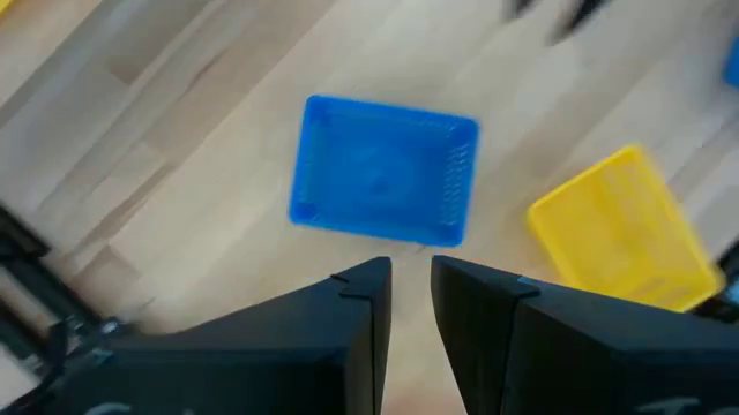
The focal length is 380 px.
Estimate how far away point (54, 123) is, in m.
0.377
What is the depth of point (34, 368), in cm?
36.5
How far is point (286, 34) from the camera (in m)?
0.380
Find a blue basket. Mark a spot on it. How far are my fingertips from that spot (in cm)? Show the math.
Where the fingertips would meet: at (407, 276), depth ≈ 11.0 cm
Blue basket: at (386, 161), depth ≈ 38.7 cm
Ahead = object depth − fingertip depth = 38.7 − 11.0 = 27.7 cm
Right of the fingertips ≈ 0.4 cm
Down from the fingertips ≈ -7.0 cm
Distance = √(ahead² + right² + down²) = √(27.7² + 0.4² + (-7.0)²) = 28.6 cm
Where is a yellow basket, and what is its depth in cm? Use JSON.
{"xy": [609, 224], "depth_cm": 39.6}
